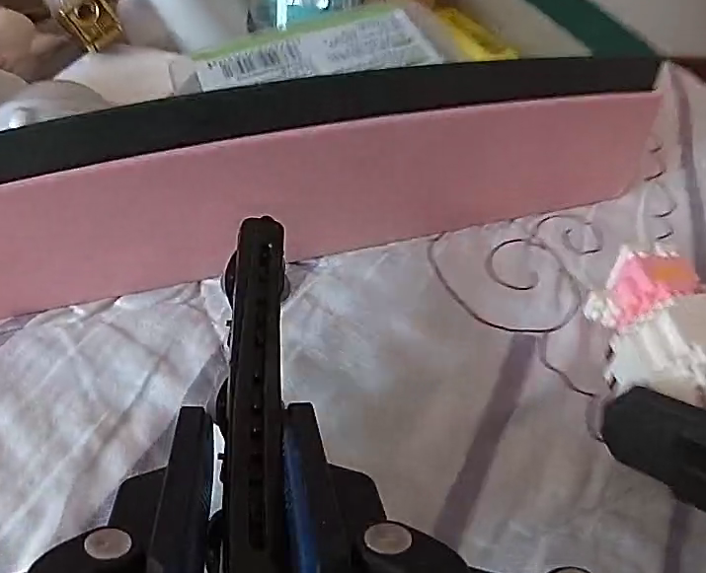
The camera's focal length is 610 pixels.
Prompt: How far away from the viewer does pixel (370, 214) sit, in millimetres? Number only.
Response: 174

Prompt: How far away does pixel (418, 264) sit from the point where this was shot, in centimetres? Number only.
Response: 18.2

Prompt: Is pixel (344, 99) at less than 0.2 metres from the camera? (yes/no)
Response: Yes.

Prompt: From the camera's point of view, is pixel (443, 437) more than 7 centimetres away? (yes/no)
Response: Yes.

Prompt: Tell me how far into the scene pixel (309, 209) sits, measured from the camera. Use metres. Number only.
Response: 0.165

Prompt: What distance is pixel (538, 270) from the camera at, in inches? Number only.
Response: 7.3

